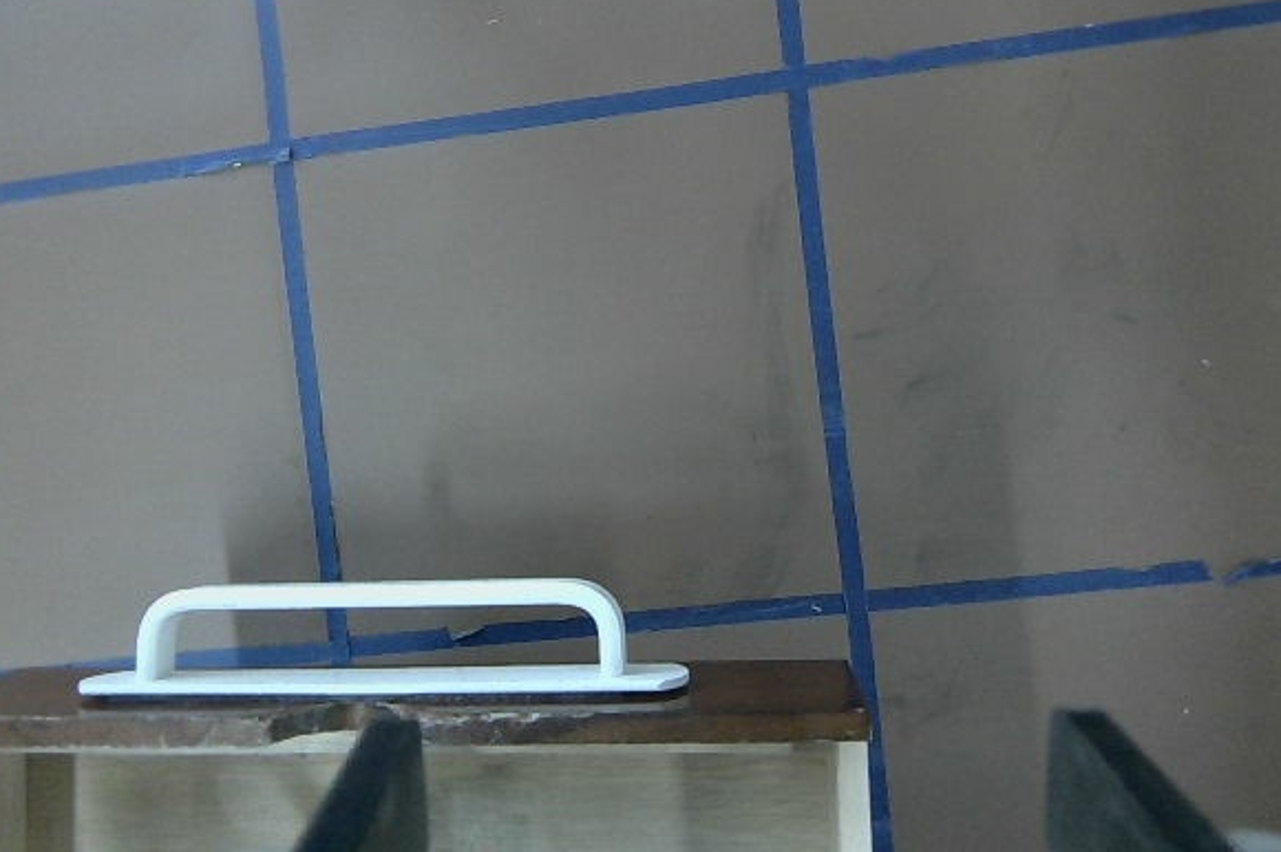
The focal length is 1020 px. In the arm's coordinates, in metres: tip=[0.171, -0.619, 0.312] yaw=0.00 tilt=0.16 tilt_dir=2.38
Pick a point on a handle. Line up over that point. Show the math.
Handle: at (575, 592)
Where the gripper would land: (760, 498)
Gap right in the image ≈ -0.058 m
Gap up in the image ≈ -0.013 m
Image right, in the arm's axes = (cos(yaw), sin(yaw)) = (cos(0.00), sin(0.00)) = (1.000, 0.000)
Image up, in the arm's axes = (-sin(yaw), cos(yaw)) = (0.000, 1.000)
Move = gap right * image right + gap up * image up = -0.058 * (1.000, 0.000) + (-0.013) * (0.000, 1.000) = (-0.058, -0.013) m
Goal = tip + move = (0.171, -0.619) + (-0.058, -0.013) = (0.113, -0.632) m
Length of the move = sqrt((-0.058)^2 + (-0.013)^2) = 0.059 m
Lined up before moving (within 0.02 m)? 0.059 >= 0.02, so no
